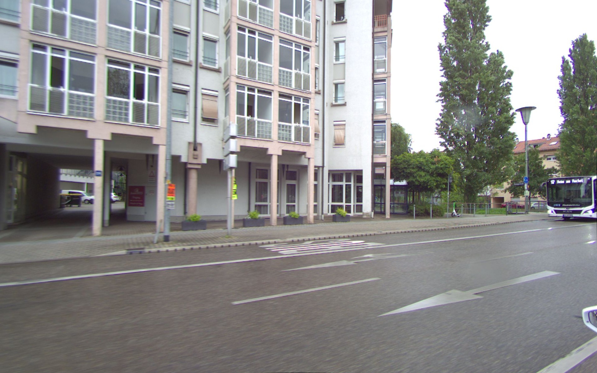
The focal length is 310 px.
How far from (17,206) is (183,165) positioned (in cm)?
928

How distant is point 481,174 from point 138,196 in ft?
100

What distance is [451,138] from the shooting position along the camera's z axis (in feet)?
108

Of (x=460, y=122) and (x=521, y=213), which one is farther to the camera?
(x=460, y=122)

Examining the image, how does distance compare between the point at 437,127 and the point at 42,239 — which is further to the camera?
the point at 437,127

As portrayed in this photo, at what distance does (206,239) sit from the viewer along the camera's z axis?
36.6ft

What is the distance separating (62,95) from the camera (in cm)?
1122

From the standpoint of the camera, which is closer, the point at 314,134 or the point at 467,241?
the point at 467,241

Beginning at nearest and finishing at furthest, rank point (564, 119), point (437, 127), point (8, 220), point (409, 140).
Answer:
point (8, 220)
point (437, 127)
point (409, 140)
point (564, 119)

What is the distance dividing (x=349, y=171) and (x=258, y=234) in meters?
10.8

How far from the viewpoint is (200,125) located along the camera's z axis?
588 inches

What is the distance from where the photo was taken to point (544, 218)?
2024cm

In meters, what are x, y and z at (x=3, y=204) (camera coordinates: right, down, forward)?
(-12.72, 0.64, 13.11)

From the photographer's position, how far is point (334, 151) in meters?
20.9

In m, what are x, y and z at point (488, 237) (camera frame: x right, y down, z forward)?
(7.11, 1.78, 11.63)

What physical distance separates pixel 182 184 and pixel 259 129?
17.2ft

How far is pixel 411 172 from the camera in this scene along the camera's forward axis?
22.0 meters

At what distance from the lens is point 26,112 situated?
1063 centimetres

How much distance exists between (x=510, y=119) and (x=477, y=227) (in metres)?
20.0

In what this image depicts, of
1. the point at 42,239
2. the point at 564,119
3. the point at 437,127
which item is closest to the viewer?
the point at 42,239

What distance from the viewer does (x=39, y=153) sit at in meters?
16.3

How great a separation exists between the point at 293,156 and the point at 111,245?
1022cm

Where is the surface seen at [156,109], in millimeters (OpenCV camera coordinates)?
(-6037, -3196, 12797)
